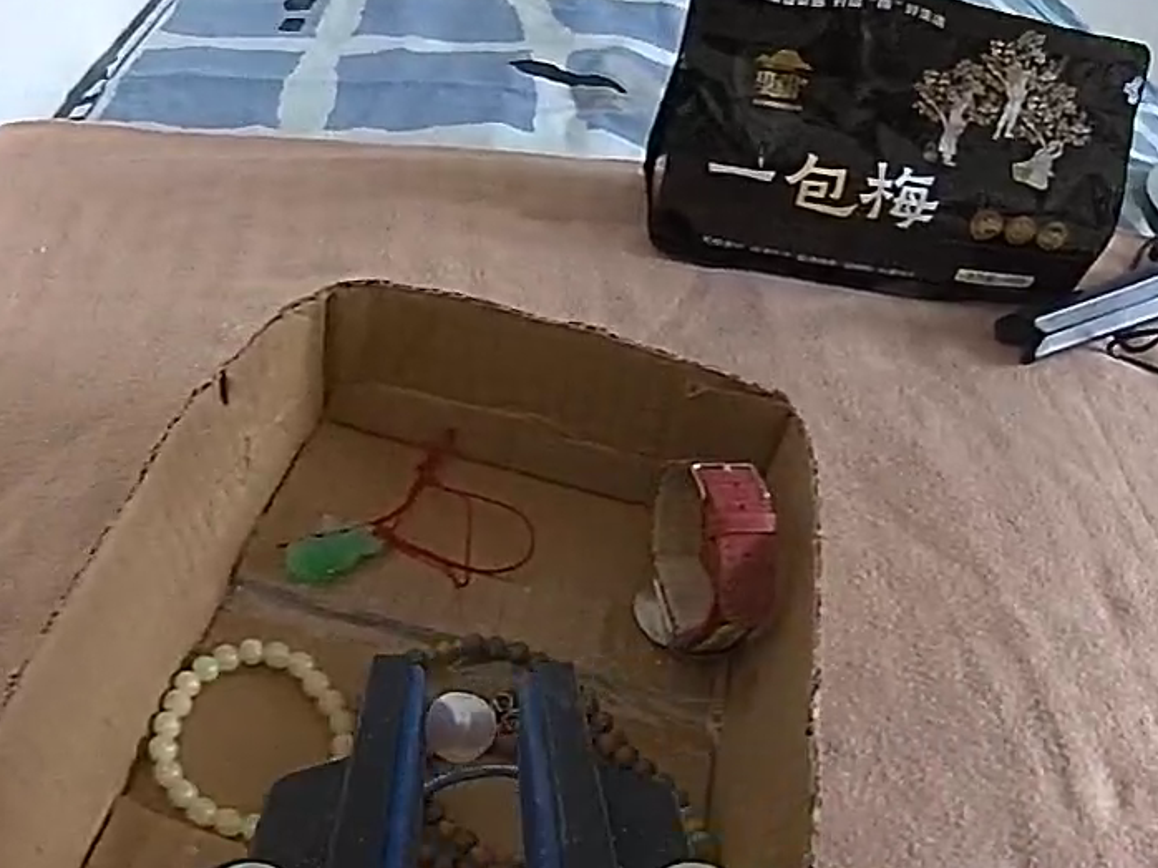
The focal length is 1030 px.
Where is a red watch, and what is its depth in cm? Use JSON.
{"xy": [727, 531], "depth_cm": 27.0}
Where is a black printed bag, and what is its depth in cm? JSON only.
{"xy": [893, 166], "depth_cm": 43.2}
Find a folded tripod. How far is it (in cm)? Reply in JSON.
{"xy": [1115, 312], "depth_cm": 45.9}
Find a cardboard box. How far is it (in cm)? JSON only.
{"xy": [196, 465], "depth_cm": 28.7}
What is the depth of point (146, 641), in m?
0.263
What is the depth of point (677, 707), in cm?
29.1
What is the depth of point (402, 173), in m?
0.505
